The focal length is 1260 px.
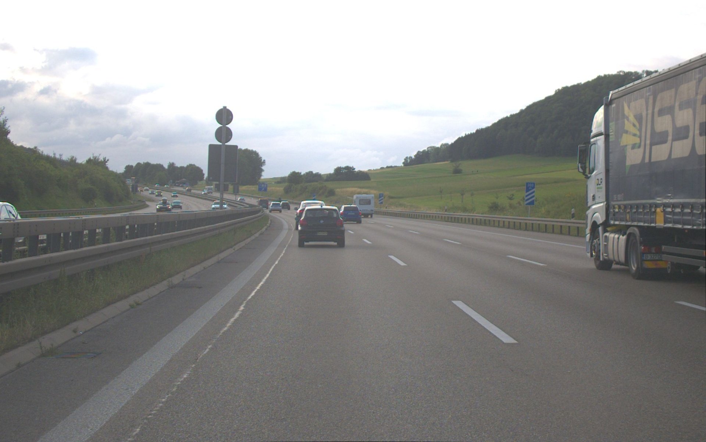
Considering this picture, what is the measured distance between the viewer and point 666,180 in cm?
2398

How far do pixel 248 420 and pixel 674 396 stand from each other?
142 inches

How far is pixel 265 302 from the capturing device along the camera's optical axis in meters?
19.5

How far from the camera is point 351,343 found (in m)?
14.1

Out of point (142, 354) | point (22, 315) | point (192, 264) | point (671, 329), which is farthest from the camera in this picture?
point (192, 264)

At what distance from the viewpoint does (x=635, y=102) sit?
86.2 feet

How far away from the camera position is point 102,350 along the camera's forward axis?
1309 cm

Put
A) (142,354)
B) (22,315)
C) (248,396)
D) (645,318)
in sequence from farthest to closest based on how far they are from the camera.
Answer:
(645,318) > (22,315) > (142,354) > (248,396)

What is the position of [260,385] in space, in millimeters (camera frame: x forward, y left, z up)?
(10714, 762, -1423)

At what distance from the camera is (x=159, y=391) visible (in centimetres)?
1033

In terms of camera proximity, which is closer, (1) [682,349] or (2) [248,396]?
(2) [248,396]

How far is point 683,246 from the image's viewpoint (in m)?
24.0

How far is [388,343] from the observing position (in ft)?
46.1

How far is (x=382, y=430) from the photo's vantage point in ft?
28.2

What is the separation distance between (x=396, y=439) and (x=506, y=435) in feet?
2.47

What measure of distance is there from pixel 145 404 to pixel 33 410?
86 cm

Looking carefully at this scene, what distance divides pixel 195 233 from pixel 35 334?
53.2 feet

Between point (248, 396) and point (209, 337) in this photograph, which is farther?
point (209, 337)

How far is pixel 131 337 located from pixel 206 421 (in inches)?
217

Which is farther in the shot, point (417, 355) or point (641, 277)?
point (641, 277)

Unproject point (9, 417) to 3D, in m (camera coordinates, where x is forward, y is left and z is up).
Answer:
(8.97, 2.43, -1.42)

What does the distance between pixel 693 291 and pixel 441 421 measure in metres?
15.9

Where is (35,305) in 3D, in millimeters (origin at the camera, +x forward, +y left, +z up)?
(14605, 3653, -1020)
